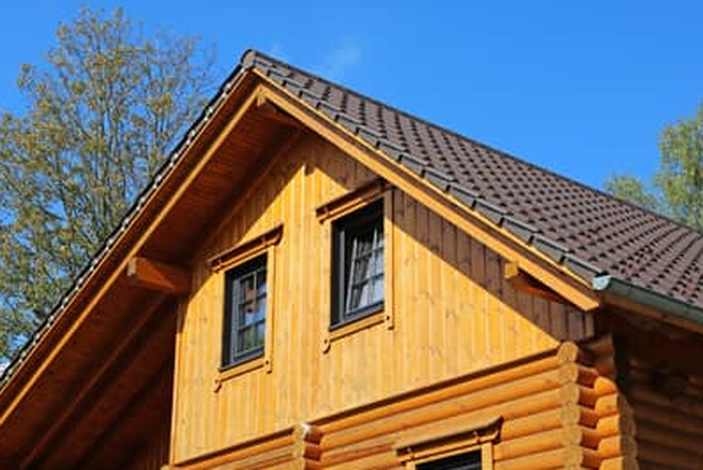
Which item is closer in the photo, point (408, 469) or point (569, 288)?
point (569, 288)

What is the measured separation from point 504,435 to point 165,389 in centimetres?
655

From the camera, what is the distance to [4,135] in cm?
2584

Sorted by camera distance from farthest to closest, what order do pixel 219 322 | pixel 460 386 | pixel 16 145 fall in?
pixel 16 145, pixel 219 322, pixel 460 386

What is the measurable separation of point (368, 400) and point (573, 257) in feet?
10.8

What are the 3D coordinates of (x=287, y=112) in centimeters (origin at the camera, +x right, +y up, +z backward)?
(-66, 126, -1296)

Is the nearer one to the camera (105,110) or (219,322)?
(219,322)

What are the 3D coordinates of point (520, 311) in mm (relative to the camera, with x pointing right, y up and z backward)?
(1389, -633, -10322)

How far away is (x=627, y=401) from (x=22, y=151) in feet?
61.7

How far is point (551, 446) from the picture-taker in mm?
9705

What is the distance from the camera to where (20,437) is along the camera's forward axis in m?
15.6

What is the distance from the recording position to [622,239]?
1113 cm

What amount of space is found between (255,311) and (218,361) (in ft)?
2.24

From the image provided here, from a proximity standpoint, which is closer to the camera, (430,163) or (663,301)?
(663,301)

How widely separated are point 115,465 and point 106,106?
38.3ft

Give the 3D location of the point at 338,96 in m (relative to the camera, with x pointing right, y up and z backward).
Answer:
(-0.14, 1.48, -13.47)

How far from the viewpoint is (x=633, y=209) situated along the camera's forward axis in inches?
590

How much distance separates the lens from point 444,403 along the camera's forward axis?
35.4 feet

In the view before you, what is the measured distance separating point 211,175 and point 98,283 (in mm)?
1904

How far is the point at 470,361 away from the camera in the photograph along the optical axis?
10.7 meters

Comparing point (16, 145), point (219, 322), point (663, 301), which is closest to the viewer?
point (663, 301)

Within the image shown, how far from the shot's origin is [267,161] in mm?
13946

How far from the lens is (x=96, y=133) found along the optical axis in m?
26.0
